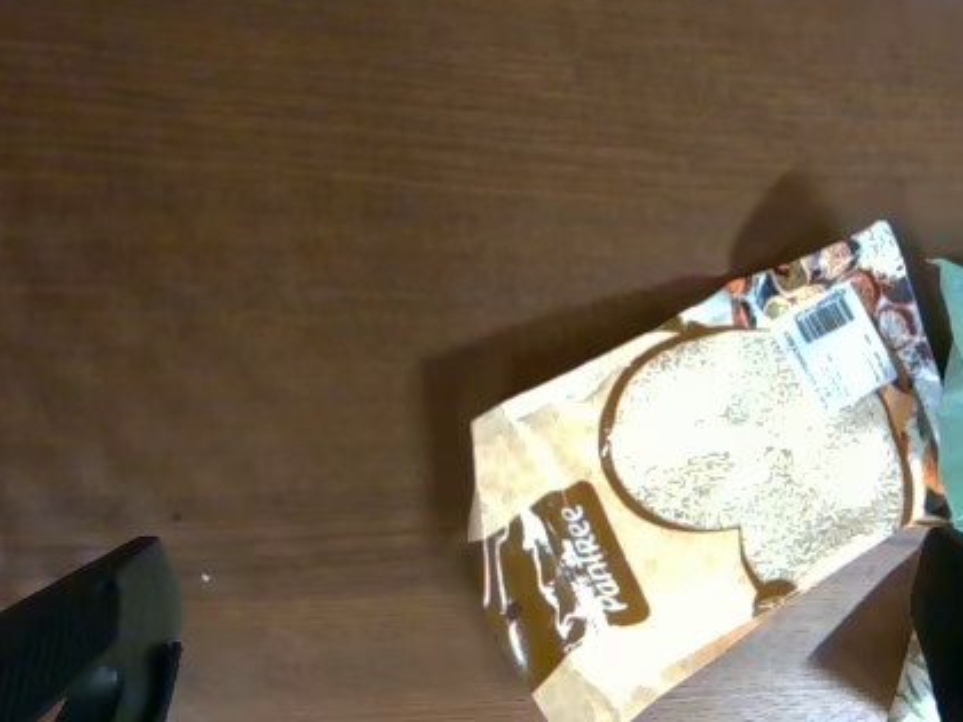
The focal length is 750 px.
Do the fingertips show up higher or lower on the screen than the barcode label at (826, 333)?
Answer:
lower
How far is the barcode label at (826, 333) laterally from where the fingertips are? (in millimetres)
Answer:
right: 123 mm
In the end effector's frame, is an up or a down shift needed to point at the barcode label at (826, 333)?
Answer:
down
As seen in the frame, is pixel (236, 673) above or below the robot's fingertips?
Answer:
below
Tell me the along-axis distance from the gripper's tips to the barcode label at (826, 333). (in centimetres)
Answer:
22.4 cm
